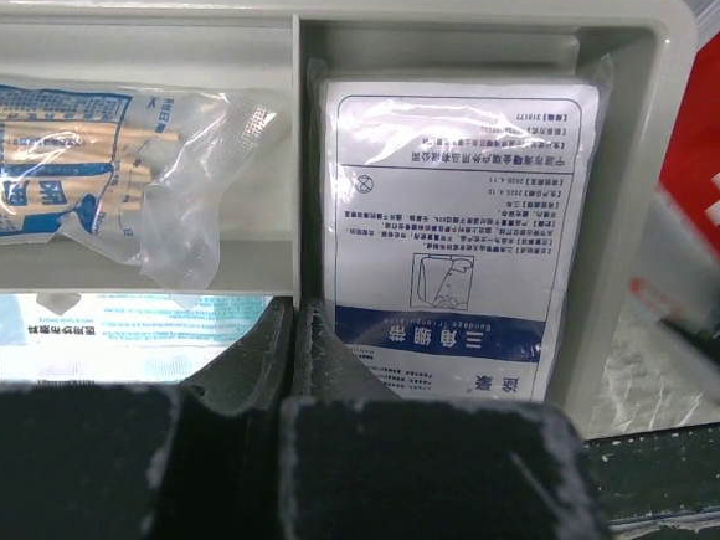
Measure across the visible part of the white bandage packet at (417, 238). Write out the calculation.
Actual size ~ 6.2 cm
Opposite edges: (323, 238), (575, 238)
Size in pixels = 575 - 323 = 252 px
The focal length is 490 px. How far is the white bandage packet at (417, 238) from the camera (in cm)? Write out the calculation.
Depth = focal length * actual size / size in pixels = 490 * 6.2 / 252 = 12.1 cm
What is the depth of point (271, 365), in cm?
8.9
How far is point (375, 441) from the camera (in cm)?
3.2
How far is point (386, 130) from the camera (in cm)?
11.4
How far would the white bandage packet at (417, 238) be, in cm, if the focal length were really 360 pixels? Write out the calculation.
Depth = focal length * actual size / size in pixels = 360 * 6.2 / 252 = 8.9 cm
